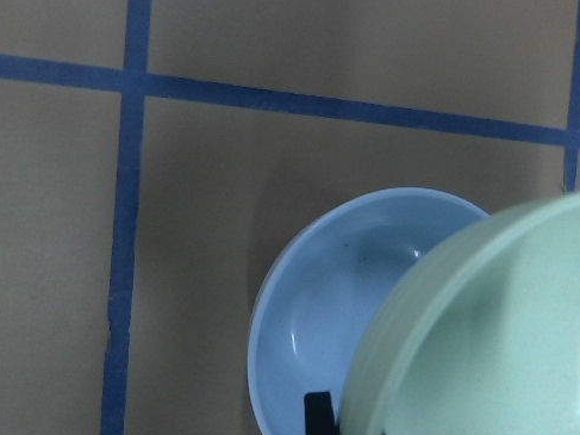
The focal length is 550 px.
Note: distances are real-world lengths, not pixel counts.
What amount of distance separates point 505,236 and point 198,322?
0.166m

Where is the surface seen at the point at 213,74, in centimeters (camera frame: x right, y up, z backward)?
(-3.5, 6.5, -25.5)

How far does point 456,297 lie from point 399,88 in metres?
0.151

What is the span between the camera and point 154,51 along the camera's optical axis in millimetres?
247

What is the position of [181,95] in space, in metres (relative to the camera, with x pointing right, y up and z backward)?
(-0.049, 0.055, -0.251)

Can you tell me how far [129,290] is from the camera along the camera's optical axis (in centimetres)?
24.9

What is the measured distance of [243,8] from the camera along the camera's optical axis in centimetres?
25.7

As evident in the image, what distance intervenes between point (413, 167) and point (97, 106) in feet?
0.512

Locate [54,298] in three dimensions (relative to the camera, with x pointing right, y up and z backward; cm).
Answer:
(-10.2, -3.5, -24.0)

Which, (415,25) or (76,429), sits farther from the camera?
(415,25)

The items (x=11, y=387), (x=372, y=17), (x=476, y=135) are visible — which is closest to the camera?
(x=11, y=387)

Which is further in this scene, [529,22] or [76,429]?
[529,22]

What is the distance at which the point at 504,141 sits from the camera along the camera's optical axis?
0.988ft

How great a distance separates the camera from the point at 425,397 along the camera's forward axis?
0.165m

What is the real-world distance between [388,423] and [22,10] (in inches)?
8.44

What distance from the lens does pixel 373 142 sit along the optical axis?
279mm

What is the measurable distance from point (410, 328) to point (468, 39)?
215 millimetres

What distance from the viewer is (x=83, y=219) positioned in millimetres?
242

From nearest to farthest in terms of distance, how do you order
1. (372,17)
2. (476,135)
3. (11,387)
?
1. (11,387)
2. (372,17)
3. (476,135)

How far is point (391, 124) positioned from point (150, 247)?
0.133 m

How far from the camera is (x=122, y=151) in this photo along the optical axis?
24.5 cm

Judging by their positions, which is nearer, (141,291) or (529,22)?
(141,291)

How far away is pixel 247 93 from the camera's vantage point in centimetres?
26.0
